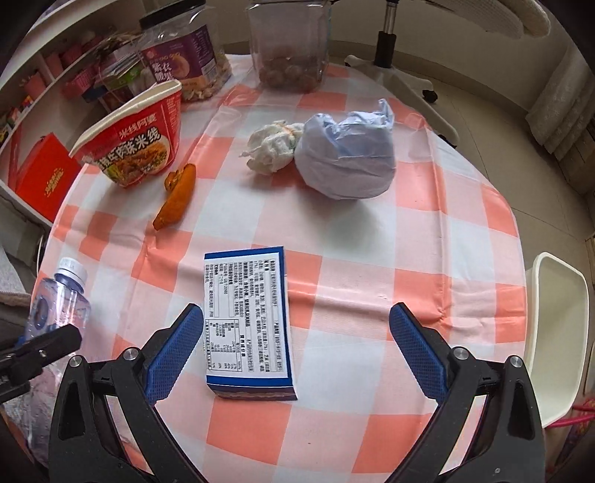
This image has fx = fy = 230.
- the surface at (463, 159) observed depth (mm): 201
- sensor-to-surface at (448, 93) distance (mm): 715
- camera range to the surface at (405, 331) (mm): 90
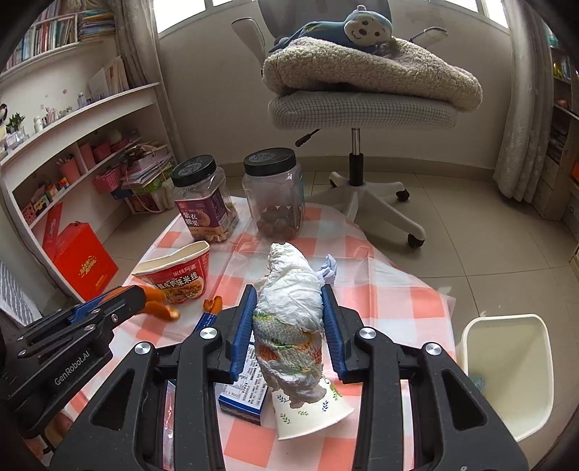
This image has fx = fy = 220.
- the surface at (262, 333) observed depth (mm): 98
- sensor-to-surface at (305, 299) distance (mm): 103
- camera range to the surface at (321, 140) (mm): 1152
